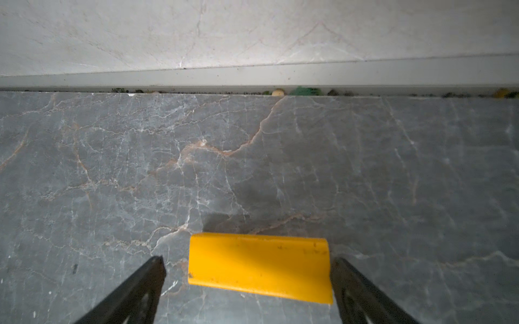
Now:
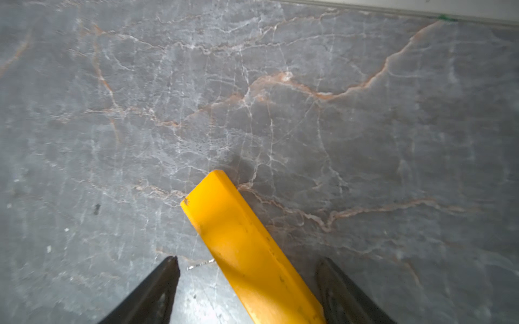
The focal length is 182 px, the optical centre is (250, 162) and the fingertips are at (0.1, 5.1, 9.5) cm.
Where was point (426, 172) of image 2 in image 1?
[293, 195]
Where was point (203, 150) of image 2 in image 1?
[152, 204]
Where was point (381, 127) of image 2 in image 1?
[263, 168]
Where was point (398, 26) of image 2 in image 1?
[263, 101]
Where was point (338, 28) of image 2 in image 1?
[230, 107]
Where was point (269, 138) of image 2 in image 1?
[196, 188]
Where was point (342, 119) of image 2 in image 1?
[239, 166]
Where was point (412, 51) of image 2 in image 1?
[273, 116]
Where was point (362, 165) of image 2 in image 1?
[255, 196]
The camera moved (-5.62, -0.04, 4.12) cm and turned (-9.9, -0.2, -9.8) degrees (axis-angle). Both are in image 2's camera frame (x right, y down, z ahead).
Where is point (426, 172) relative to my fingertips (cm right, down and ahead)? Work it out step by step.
Match in image 1: (293, 195)
Lens distortion: small
Without the rotation = (293, 195) rotated by (9.9, 0.2, 9.8) degrees = (289, 170)
Shift in x = 289 - 426 = -137 px
Pixels from centre = 289 - 250 = 39 px
Depth = (focal length * move right - pixels from centre * move ahead) / shift = (182 * (-5.62) - 39 * 4.12) / (-137) = (-1022.84 - 160.68) / (-137) = -1183.52 / (-137) = 8.6 cm
Right of the camera = (x - centre x) * depth / focal length = (426 - 250) * 8.6 / 182 = 8.3 cm
Down from the camera = (y - centre y) * depth / focal length = (172 - 162) * 8.6 / 182 = 0.5 cm
From the fingertips = (right, down, depth) - fingertips = (8.3, 0.5, 8.6) - (0.1, 5.1, 9.5) = (8.2, -4.6, -0.9) cm
Between the fingers? no
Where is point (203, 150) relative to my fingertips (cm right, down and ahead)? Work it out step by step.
Match in image 1: (152, 204)
Lens distortion: small
Without the rotation = (152, 204) rotated by (9.9, 0.2, 9.8) degrees = (151, 155)
Shift in x = 151 - 203 = -52 px
Pixels from centre = 151 - 250 = -99 px
Depth = (focal length * move right - pixels from centre * move ahead) / shift = (182 * (-5.62) - (-99) * 4.12) / (-52) = (-1022.84 - (-407.88)) / (-52) = -614.96 / (-52) = 11.8 cm
Right of the camera = (x - centre x) * depth / focal length = (203 - 250) * 11.8 / 182 = -3.0 cm
Down from the camera = (y - centre y) * depth / focal length = (150 - 162) * 11.8 / 182 = -0.8 cm
From the fingertips = (right, down, depth) - fingertips = (-3.0, -0.8, 11.8) - (0.1, 5.1, 9.5) = (-3.1, -5.9, 2.3) cm
Between the fingers? no
